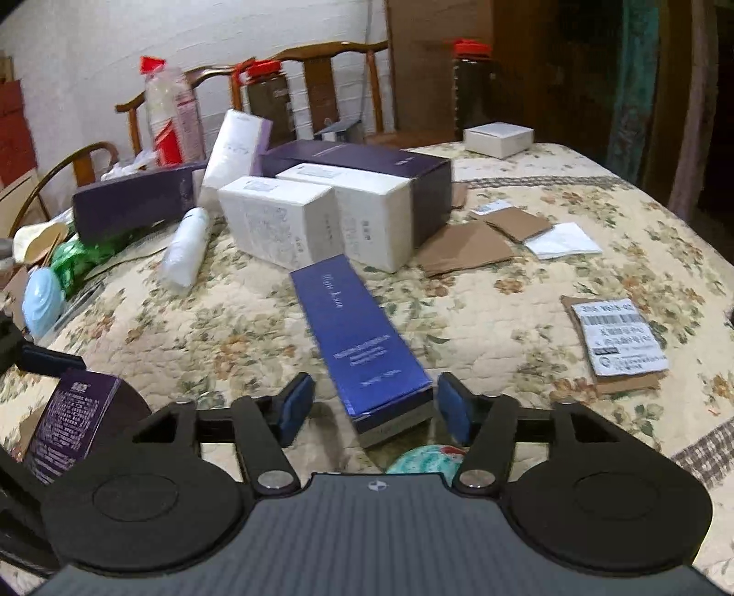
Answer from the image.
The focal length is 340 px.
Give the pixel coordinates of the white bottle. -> (186, 250)
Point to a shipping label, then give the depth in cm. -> (619, 344), 16.1 centimetres
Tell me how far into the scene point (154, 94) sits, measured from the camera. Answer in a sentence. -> Looking through the camera, point (154, 94) is about 37.0 centimetres away.
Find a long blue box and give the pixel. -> (362, 334)
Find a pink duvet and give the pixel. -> I can't tell, because I don't see any pink duvet.
